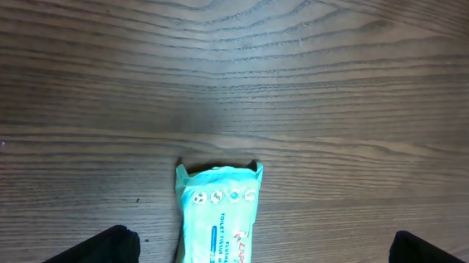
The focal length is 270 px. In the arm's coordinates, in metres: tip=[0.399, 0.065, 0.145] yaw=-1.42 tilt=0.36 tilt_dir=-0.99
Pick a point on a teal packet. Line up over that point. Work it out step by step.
Teal packet: pixel (217, 192)
Spot straight below the gripper: (203, 133)
Error right in the picture: about 0.007 m
Error up in the picture: about -0.048 m
Picture right, in the arm's axes = (cos(yaw), sin(yaw)) = (cos(-1.42), sin(-1.42)) = (0.150, -0.989)
Picture up, in the arm's axes = (-sin(yaw), cos(yaw)) = (0.989, 0.150)
Move = error right * picture right + error up * picture up = 0.007 * (0.150, -0.989) + (-0.048) * (0.989, 0.150) = (-0.046, -0.014) m
New position = tip + move = (0.399, 0.065) + (-0.046, -0.014) = (0.353, 0.051) m
Distance to move = sqrt((-0.046)^2 + (-0.014)^2) = 0.048 m
Already lined up (within 0.02 m)? 0.048 >= 0.02, so no
